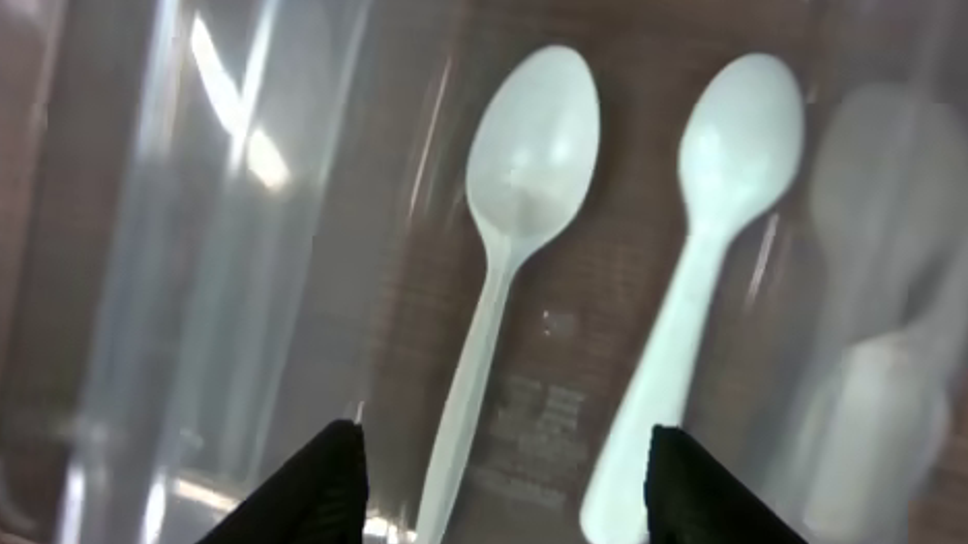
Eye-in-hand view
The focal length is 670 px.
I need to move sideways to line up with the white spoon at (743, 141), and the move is 6.8 cm to the right.
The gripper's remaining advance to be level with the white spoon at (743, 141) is 11.3 cm.
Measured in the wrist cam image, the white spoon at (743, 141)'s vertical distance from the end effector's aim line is 0.8 cm up.
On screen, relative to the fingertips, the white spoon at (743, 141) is higher.
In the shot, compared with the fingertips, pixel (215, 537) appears lower.
